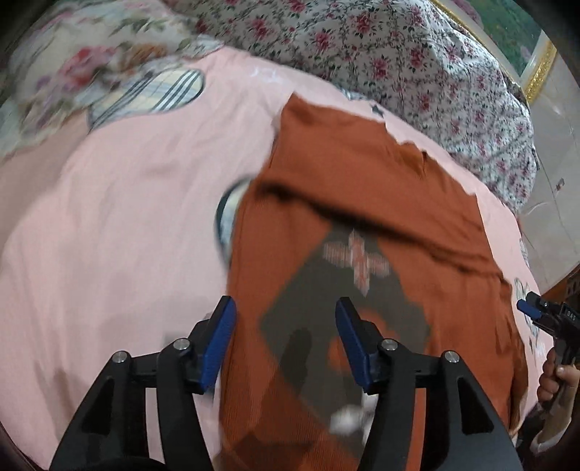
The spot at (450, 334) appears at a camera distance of 7.4 in.
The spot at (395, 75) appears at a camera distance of 14.1 in.
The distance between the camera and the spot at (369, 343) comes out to 3.1 in.
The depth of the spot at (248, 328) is 5.1 in.
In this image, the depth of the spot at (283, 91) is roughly 12.4 in.
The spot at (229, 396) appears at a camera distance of 4.1 in.
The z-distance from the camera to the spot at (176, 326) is 4.7 in.
